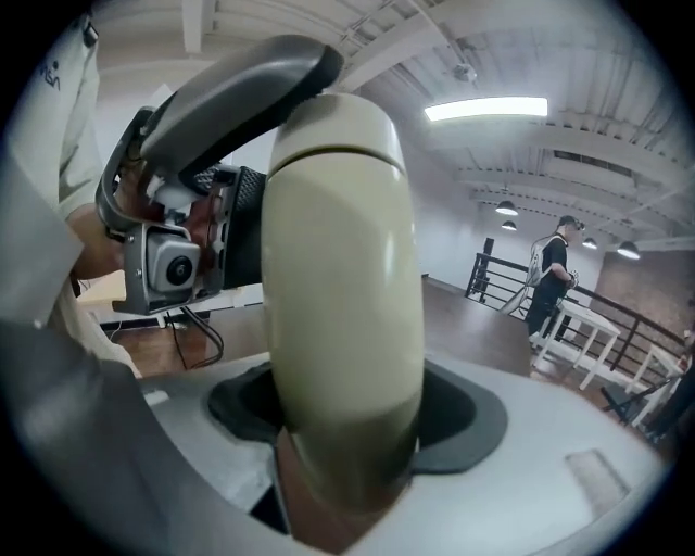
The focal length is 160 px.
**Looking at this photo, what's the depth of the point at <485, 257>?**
208 centimeters

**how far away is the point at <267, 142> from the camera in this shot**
123 centimeters

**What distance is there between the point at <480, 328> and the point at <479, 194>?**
575 centimeters

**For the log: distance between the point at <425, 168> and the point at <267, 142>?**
267 centimeters

